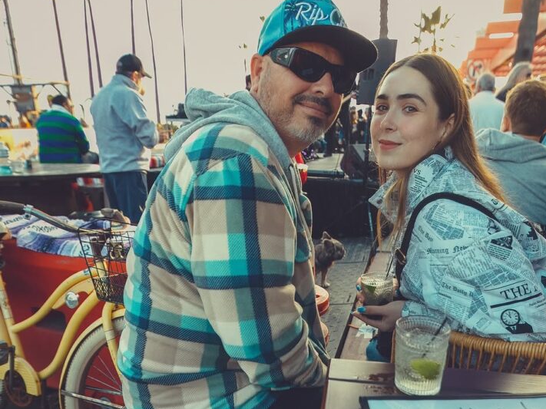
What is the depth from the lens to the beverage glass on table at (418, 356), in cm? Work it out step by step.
Opposite edges: (421, 315), (421, 397)
Actual size parallel to the image plane ≈ 21.3 cm
Size in the image = 397 − 315 = 82 px
Focal length ≈ 420 px
Distance = focal length × actual size ÷ size in the image = 420 × 21.3 ÷ 82 = 109.1 cm
